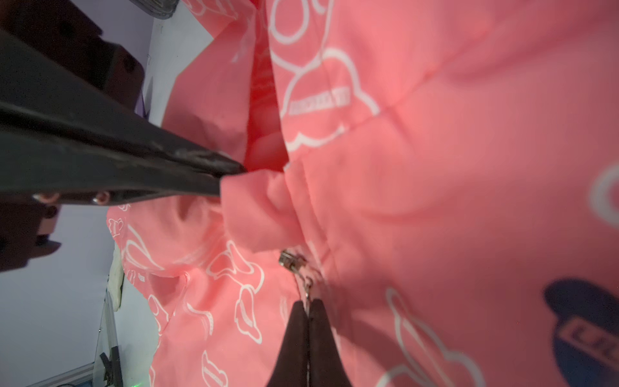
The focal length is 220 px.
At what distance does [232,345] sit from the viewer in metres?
0.15

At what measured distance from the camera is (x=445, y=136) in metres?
0.06

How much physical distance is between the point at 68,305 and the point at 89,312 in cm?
5.0

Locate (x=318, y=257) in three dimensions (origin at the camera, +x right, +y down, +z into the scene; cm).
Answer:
(0.6, 2.8, 9.8)

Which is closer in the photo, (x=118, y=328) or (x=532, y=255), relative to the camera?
(x=532, y=255)

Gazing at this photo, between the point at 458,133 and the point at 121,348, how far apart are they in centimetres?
60.4

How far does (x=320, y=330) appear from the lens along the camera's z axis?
0.246 ft

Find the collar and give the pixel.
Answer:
(255, 207)

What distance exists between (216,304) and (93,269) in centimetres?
61.1

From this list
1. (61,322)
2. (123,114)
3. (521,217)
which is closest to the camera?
(521,217)

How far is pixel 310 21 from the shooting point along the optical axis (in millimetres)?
81

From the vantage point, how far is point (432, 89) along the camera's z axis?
6.1 cm

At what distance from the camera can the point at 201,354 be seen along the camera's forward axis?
6.62 inches

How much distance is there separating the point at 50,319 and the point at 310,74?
82.8 cm

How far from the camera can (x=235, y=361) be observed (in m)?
0.15

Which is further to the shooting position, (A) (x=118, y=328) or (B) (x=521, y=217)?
(A) (x=118, y=328)

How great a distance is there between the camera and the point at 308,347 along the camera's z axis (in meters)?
0.07

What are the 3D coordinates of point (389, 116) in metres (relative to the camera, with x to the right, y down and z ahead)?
(0.026, -0.022, 0.068)
